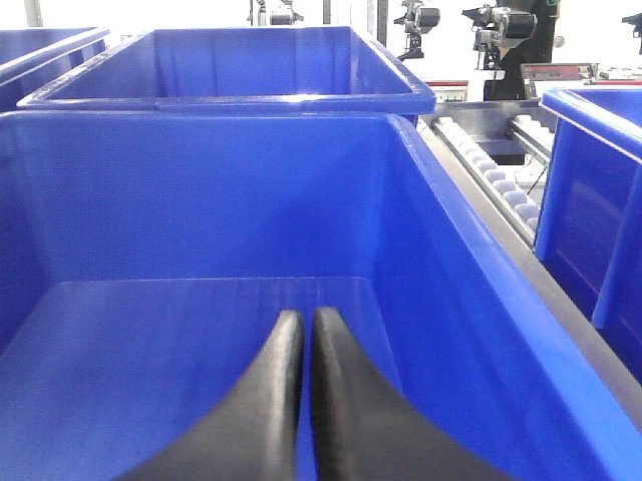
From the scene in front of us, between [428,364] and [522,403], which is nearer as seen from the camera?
[522,403]

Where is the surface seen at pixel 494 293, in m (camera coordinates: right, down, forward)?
(0.071, 0.029, 0.192)

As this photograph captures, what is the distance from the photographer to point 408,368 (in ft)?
1.084

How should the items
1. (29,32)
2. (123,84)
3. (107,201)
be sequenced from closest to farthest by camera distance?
1. (107,201)
2. (123,84)
3. (29,32)

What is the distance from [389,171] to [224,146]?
137 mm

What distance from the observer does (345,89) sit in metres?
0.878

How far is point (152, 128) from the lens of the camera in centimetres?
39.8

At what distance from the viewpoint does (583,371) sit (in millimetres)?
153

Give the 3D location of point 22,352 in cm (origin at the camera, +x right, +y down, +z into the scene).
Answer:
(-22.1, 10.3, 38.5)

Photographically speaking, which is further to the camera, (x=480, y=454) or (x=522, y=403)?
(x=480, y=454)

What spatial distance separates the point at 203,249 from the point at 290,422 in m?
0.390

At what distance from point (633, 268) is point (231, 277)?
32.4 cm

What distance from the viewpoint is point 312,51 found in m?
0.848

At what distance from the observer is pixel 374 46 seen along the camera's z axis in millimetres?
668

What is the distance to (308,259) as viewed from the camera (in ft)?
1.509

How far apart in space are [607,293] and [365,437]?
0.381 m

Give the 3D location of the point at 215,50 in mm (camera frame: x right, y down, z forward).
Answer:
(-158, -283, 835)

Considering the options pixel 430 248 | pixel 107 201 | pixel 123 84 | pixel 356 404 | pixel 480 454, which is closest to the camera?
pixel 356 404

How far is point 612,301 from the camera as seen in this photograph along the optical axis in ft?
1.242

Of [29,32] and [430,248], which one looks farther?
[29,32]

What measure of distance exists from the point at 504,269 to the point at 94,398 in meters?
0.288

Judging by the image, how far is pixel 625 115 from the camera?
446mm

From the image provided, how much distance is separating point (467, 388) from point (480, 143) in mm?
799
